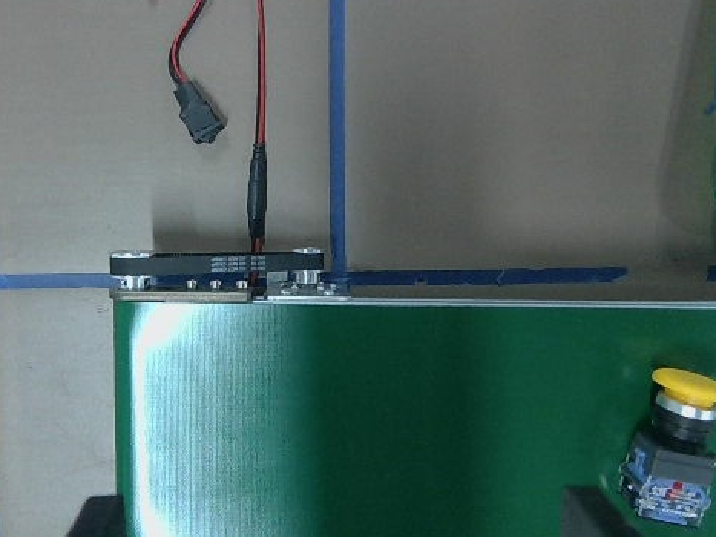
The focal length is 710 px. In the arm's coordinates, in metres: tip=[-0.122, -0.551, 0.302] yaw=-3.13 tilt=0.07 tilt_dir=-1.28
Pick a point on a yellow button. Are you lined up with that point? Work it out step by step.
Yellow button: pixel (687, 387)
Going straight down, the gripper lands at: (316, 335)
Offset right in the image ≈ 0.197 m
Offset up in the image ≈ -0.029 m
Image right, in the arm's axes = (cos(yaw), sin(yaw)) = (cos(-3.13), sin(-3.13)) = (-1.000, -0.012)
Image up, in the arm's axes = (-sin(yaw), cos(yaw)) = (0.012, -1.000)
Move = offset right · image right + offset up · image up = 0.197 · (-1.000, -0.012) + (-0.029) · (0.012, -1.000) = (-0.197, 0.027) m
Target = tip + move = (-0.122, -0.551) + (-0.197, 0.027) = (-0.319, -0.524) m
Distance to move = √((-0.197)² + 0.027²) = 0.199 m
Lined up (within 0.02 m)? 0.199 ≥ 0.02, so no
